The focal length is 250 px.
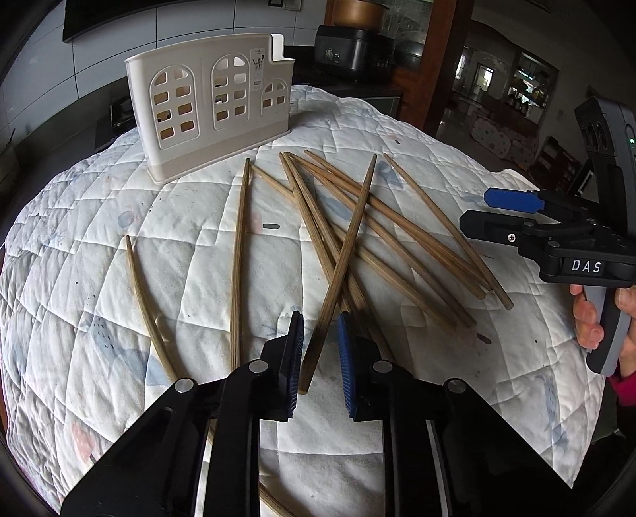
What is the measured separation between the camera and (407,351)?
0.136 metres

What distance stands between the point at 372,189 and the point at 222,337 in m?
0.192

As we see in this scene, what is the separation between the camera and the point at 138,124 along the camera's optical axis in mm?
166

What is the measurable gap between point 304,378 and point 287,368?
0.039 metres

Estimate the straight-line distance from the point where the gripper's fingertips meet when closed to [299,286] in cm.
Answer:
3.4

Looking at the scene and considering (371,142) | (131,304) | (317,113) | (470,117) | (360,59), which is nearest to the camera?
(131,304)

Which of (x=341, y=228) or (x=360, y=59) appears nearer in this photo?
(x=341, y=228)

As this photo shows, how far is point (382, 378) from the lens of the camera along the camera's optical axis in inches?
2.77

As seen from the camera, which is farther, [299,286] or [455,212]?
[455,212]

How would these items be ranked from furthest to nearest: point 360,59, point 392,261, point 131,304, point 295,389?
point 360,59 > point 392,261 > point 131,304 > point 295,389

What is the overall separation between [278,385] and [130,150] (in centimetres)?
39.7

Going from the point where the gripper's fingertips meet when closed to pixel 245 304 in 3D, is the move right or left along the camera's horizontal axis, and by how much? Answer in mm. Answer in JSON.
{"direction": "left", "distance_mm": 46}

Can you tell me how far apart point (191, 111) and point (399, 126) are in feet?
1.123

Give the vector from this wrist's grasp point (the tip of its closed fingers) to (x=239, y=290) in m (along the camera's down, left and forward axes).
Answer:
(-0.014, 0.050, 0.014)

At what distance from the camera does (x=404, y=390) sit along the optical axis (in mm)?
63

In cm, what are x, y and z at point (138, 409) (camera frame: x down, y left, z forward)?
(8.7, 10.5, 9.0)

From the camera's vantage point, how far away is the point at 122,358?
0.347 feet

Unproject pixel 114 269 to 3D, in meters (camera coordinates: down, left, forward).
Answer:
(0.009, 0.165, 0.143)

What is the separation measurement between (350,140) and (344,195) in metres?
0.140

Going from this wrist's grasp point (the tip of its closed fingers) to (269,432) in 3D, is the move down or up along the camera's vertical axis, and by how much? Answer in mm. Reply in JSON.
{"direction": "down", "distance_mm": 54}

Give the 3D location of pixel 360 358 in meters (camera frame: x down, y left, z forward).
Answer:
(0.037, -0.014, 0.083)

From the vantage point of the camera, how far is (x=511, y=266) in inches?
7.69

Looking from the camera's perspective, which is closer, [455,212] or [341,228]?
[341,228]

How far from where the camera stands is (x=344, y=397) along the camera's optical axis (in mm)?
115

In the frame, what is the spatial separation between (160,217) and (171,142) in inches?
3.21

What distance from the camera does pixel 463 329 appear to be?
147 mm

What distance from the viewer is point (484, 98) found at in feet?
10.725
